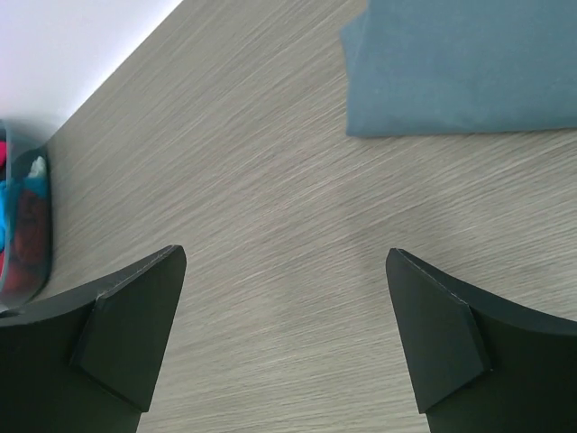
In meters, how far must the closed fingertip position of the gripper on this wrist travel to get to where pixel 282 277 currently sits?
0.188

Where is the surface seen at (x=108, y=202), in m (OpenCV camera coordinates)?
(-0.276, -0.021, 0.535)

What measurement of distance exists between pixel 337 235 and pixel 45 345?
257mm

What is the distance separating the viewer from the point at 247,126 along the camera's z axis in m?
0.391

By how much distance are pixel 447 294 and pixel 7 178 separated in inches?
28.05

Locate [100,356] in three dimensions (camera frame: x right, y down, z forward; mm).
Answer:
(-47, 35, 86)

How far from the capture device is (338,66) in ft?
1.096

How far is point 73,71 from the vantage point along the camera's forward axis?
58.9 centimetres

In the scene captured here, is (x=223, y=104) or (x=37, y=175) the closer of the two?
(x=223, y=104)

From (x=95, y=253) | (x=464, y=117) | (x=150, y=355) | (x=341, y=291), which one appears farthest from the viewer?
(x=95, y=253)

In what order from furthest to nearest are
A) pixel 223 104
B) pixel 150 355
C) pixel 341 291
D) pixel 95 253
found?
pixel 95 253 → pixel 223 104 → pixel 341 291 → pixel 150 355

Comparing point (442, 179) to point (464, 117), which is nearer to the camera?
point (464, 117)

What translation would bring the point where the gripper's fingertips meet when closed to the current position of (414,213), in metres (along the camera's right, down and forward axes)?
(0.099, -0.020, 0.124)

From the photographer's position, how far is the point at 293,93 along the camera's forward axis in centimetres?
36.1

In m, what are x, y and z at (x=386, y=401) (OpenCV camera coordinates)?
(0.072, 0.139, 0.263)

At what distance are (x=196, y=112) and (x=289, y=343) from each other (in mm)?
302

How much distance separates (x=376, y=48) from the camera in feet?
0.986

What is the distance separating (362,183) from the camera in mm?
302

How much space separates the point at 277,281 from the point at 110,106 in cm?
44.7

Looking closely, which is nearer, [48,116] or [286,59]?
[286,59]

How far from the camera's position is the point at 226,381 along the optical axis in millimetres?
352

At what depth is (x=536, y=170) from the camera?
0.232m

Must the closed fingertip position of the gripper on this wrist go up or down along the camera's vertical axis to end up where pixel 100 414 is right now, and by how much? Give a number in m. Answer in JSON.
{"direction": "down", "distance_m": 0.032}

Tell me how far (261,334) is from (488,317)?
283mm

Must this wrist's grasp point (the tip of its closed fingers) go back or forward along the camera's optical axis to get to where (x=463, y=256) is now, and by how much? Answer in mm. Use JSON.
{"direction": "forward", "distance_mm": 99}

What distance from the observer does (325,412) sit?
288 millimetres

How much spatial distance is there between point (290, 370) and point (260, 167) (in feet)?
0.655
